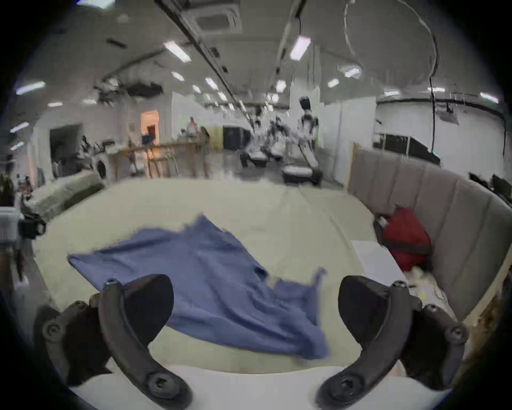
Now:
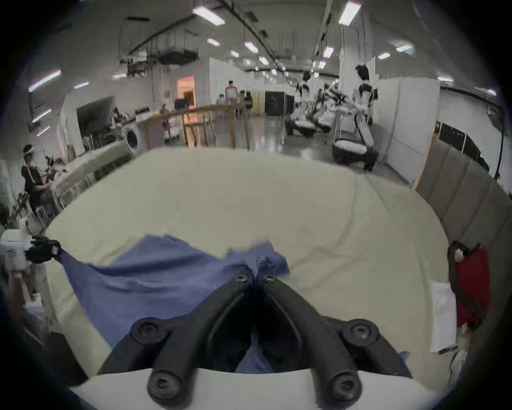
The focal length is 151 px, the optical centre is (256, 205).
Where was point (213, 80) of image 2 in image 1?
[175, 115]
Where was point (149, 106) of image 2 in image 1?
[114, 138]
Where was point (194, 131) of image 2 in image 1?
[157, 165]
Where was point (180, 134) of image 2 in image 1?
[144, 169]
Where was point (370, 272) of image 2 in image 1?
[286, 237]
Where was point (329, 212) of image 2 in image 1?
[259, 210]
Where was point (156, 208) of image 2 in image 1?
[140, 216]
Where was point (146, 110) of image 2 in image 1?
[112, 143]
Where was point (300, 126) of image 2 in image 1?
[253, 157]
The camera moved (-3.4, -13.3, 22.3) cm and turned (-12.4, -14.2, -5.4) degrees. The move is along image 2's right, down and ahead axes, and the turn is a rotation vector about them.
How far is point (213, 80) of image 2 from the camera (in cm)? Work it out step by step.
Same point in image 1: (175, 115)
Lens distortion: too large to triangulate
Depth by eye: about 511.8 cm
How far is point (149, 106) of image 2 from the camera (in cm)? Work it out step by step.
Same point in image 1: (114, 138)
Lens distortion: too large to triangulate
Depth by eye: about 511.3 cm
